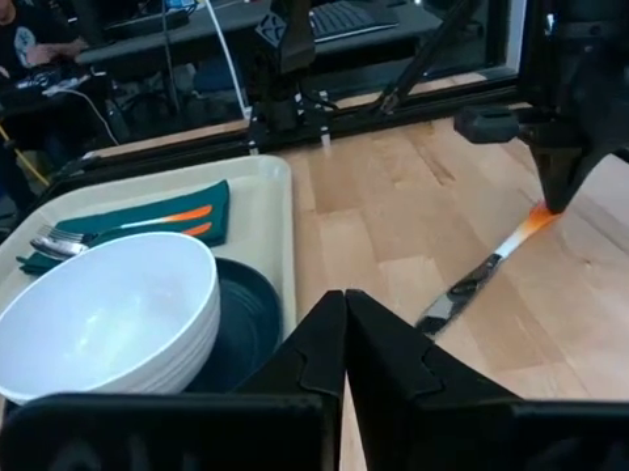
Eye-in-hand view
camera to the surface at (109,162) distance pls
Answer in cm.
Looks like 66.7 cm.
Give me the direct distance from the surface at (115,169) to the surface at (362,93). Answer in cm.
Roughly 41.3 cm.
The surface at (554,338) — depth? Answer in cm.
Somewhere near 28.8 cm.
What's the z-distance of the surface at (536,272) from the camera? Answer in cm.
I'd say 34.1 cm.
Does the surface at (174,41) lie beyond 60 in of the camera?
No.
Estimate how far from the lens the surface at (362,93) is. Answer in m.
The depth is 0.708 m.
